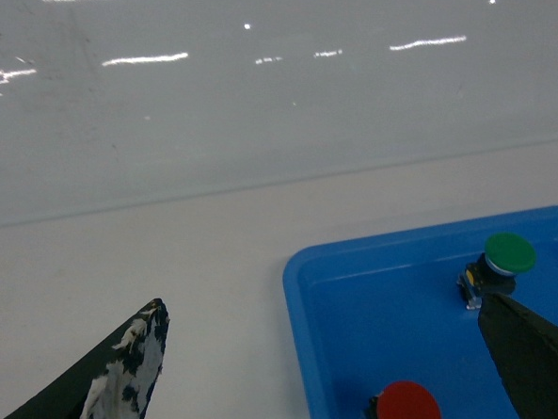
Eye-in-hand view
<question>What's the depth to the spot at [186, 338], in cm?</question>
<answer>33.9 centimetres.</answer>
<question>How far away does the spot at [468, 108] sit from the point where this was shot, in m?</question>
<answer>0.485 metres.</answer>
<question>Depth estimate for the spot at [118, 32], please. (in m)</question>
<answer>0.385 metres.</answer>
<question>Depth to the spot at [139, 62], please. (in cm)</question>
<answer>40.1 centimetres.</answer>
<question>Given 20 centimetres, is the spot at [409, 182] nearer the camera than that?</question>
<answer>No.</answer>
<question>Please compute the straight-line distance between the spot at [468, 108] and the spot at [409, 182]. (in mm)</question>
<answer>128 millimetres.</answer>
